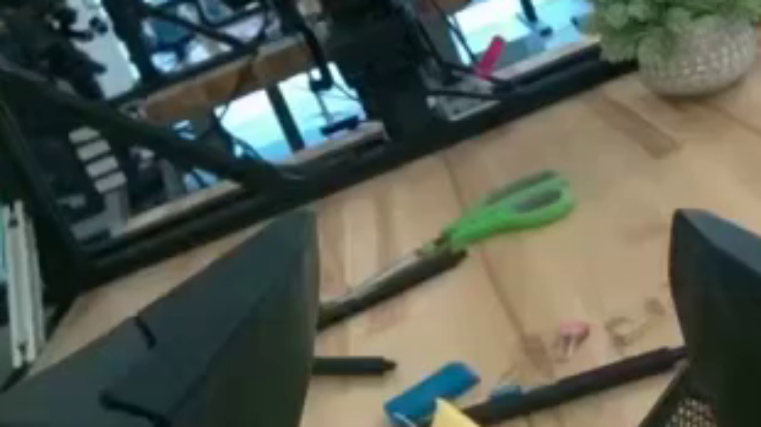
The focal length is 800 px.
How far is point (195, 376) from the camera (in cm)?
6.2
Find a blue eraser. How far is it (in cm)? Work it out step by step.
Position in the image: (411, 406)
Edges: (393, 421), (472, 371)
Apparent size = √((472 − 393)² + (421 − 371)²) = 93 px
Physical size ≈ 4.7 cm
Distance = focal length × physical size / apparent size = 800 × 4.7 / 93 = 40.4 cm
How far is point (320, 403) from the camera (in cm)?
44.1
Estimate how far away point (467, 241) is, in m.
0.56
